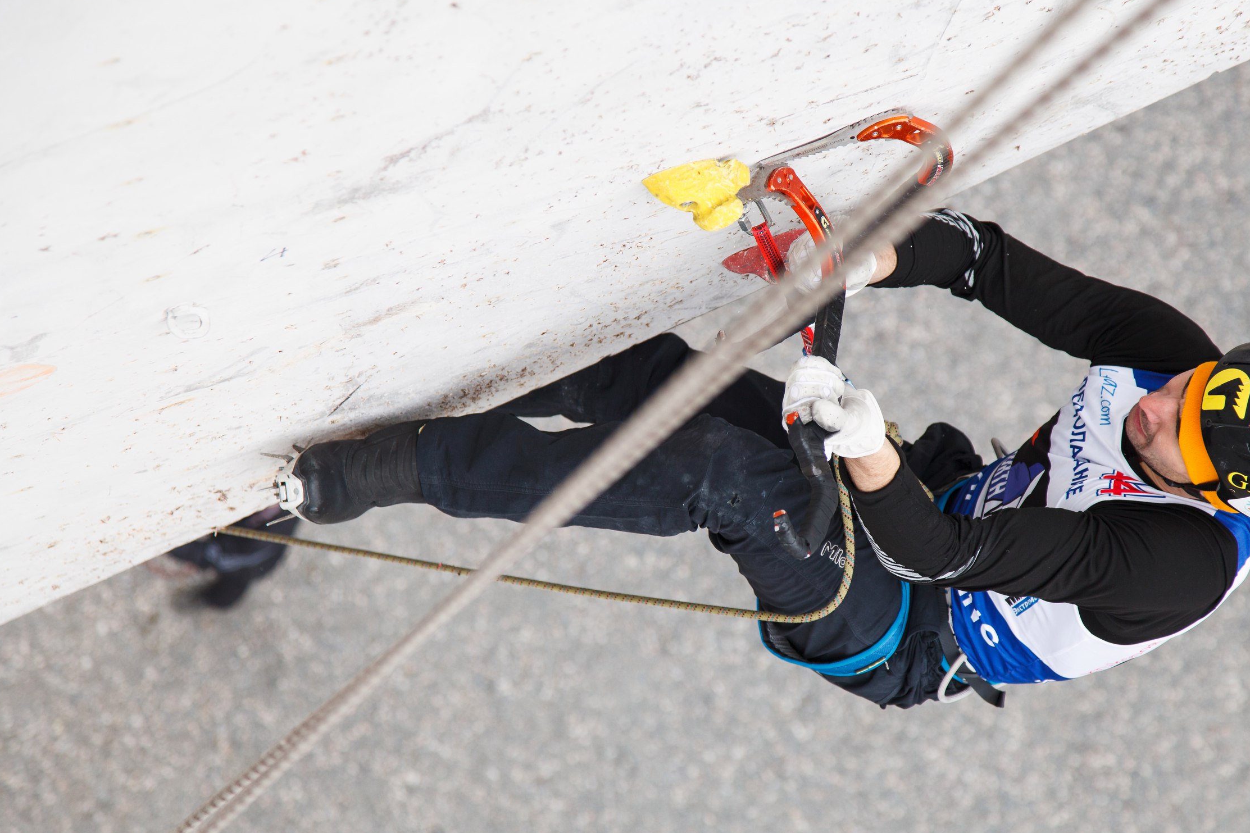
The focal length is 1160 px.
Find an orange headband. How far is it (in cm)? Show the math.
Location: (1195, 439)
Edge pixels: (1195, 367), (1208, 503)
Span in pixels = sqrt((1208 - 1195)**2 + (503 - 367)**2) = 137 px
Real span ~ 17.4 cm
Distance = focal length * real span / span in pixels = 1160 * 17.4 / 137 = 147.3 cm
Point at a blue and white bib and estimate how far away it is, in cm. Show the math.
Location: (1073, 485)
Edge pixels: (1010, 681), (1128, 367)
Span in pixels = sqrt((1128 - 1010)**2 + (681 - 367)**2) = 335 px
Real span ~ 47.2 cm
Distance = focal length * real span / span in pixels = 1160 * 47.2 / 335 = 163.4 cm
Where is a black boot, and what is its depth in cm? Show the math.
Location: (353, 475)
Edge pixels: (281, 498), (414, 456)
Span in pixels = sqrt((414 - 281)**2 + (498 - 456)**2) = 139 px
Real span ~ 19.3 cm
Distance = focal length * real span / span in pixels = 1160 * 19.3 / 139 = 161.1 cm
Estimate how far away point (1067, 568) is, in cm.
141.8
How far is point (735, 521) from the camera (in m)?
1.573
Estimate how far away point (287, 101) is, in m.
1.057
